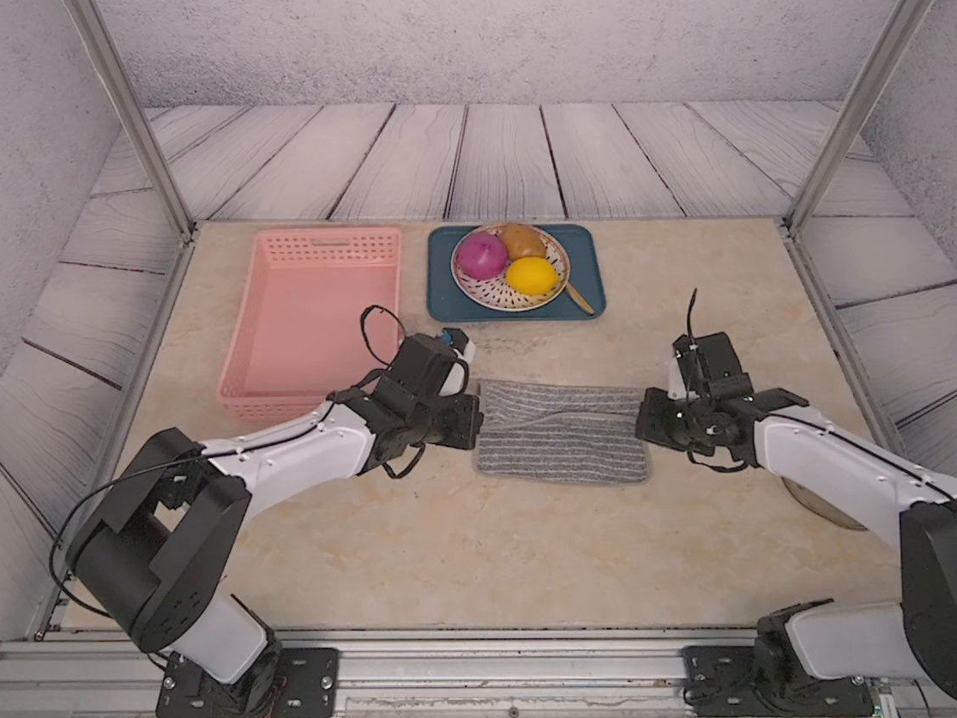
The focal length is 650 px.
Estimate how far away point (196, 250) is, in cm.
121.4
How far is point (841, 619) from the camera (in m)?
0.576
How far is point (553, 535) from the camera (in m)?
0.864
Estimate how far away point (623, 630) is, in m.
0.812
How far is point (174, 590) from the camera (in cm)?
43.7
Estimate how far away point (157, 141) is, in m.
1.130
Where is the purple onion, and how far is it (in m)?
(481, 254), 1.095 m
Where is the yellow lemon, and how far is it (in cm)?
(534, 275), 109.5 cm
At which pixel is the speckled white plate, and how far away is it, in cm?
(512, 267), 111.1 cm
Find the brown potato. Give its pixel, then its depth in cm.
(521, 239), 114.4 cm
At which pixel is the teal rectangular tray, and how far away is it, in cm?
(582, 243), 118.7 cm
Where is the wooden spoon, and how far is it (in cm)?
(571, 291), 112.7 cm
